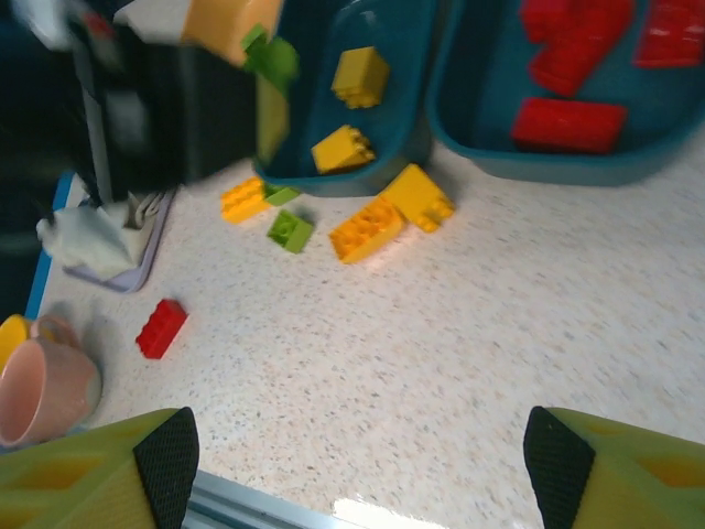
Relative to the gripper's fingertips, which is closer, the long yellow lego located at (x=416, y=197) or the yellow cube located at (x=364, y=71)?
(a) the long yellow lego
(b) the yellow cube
a
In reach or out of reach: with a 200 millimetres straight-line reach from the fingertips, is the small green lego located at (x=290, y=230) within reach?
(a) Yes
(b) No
b
